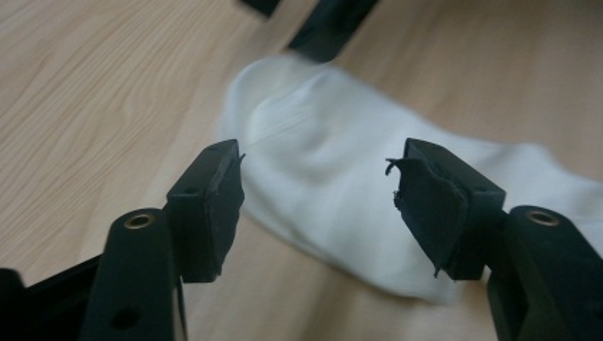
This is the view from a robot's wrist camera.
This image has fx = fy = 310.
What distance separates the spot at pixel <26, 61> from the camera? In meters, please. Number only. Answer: 0.193
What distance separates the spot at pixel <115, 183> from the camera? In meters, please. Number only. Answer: 0.153
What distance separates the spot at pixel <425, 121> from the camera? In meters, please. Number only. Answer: 0.166
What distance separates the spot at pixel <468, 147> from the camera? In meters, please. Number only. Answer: 0.159
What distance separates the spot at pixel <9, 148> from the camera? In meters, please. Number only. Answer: 0.164
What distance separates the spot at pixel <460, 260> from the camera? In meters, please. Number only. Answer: 0.078
